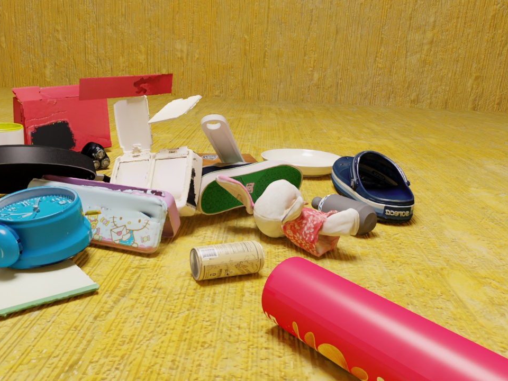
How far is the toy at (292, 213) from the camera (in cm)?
67.0
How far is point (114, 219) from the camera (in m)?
0.62
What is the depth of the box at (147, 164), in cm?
71.1
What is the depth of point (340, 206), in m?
0.71
